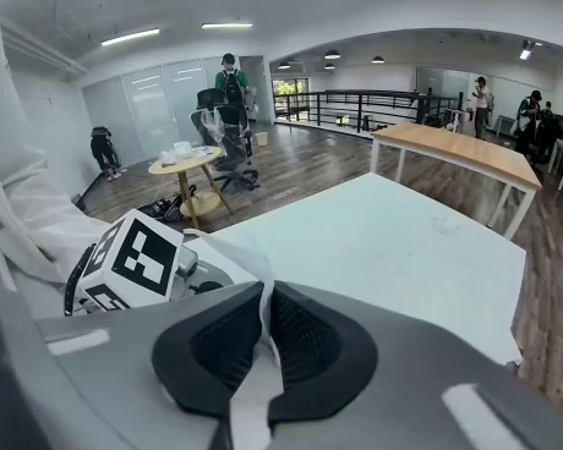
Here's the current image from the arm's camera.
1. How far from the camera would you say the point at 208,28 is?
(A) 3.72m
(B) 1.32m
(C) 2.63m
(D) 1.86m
C
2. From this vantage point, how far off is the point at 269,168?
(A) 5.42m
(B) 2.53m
B
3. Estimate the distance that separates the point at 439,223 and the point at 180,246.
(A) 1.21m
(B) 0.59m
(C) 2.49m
B
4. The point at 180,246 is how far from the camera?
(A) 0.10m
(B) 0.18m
B
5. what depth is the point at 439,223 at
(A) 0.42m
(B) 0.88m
A
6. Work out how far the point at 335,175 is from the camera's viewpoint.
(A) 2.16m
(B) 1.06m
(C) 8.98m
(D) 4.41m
A
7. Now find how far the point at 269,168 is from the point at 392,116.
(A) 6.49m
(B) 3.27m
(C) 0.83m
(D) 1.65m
B
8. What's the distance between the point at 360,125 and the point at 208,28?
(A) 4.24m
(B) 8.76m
A
